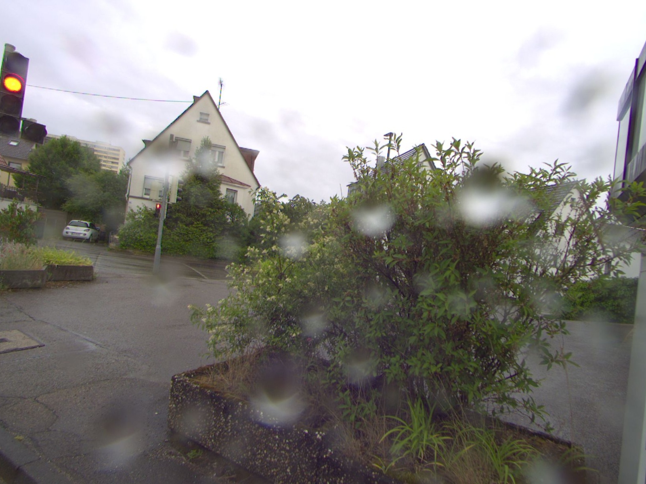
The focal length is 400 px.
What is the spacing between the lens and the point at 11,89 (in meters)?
5.45

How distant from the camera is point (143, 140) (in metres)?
30.2

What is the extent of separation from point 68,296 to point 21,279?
2.50 feet

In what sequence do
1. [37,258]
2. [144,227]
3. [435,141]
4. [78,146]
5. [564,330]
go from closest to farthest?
[564,330] < [435,141] < [37,258] < [144,227] < [78,146]

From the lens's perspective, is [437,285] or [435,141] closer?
[437,285]

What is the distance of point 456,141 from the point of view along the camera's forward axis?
213cm

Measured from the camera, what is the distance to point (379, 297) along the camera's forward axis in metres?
2.57

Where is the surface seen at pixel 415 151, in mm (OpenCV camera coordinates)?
(569, -530, 2443)

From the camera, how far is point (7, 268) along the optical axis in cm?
694

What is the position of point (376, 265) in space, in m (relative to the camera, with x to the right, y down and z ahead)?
(0.31, 0.13, 2.29)

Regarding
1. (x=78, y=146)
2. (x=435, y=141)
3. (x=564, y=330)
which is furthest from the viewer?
(x=78, y=146)

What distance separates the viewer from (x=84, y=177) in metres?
31.6

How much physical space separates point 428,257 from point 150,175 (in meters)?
27.5

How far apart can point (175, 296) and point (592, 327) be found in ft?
25.1

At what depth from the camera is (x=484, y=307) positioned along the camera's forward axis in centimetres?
199

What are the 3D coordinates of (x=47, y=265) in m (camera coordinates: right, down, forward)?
(-5.62, 0.47, 8.22)

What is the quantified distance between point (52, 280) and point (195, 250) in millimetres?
16570

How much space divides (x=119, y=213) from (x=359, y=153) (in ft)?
104

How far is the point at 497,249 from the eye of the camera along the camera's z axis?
1987 mm

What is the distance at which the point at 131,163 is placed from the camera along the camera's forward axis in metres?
26.3

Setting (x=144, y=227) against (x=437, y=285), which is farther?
(x=144, y=227)

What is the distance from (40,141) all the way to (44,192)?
124ft

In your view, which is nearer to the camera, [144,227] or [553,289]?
[553,289]
